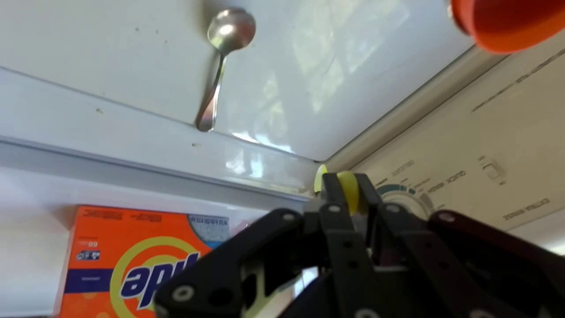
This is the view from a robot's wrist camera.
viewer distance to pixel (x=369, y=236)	137 millimeters
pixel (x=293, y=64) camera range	299 millimeters
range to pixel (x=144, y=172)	432 millimeters
